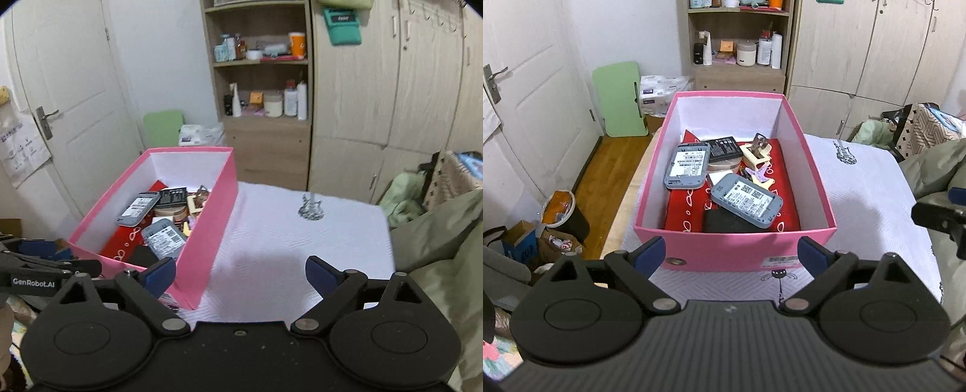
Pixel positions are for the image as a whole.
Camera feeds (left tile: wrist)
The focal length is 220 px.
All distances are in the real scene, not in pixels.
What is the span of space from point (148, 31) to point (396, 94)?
157.6 centimetres

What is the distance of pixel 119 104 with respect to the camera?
1443 millimetres

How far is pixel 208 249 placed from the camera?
348 mm

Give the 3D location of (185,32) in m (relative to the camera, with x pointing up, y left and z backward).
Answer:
(1.148, 0.354, -1.112)

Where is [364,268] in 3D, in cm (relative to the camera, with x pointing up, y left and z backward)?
(-10.3, -21.5, -33.9)

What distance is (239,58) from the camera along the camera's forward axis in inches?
38.96

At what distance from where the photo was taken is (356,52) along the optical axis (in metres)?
0.699

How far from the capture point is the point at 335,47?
716mm

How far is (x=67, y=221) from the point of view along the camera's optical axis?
113.5cm

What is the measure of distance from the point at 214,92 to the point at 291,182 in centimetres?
67.5

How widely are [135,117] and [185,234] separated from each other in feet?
5.481

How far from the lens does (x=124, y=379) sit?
34 mm

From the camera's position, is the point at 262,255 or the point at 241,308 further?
the point at 262,255

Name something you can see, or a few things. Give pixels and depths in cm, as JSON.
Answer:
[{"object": "bedspread", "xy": [302, 235], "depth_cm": 40.7}]

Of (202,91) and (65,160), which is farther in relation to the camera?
(202,91)

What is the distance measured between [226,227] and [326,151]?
86.6 cm

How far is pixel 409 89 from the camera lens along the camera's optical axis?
70.8cm
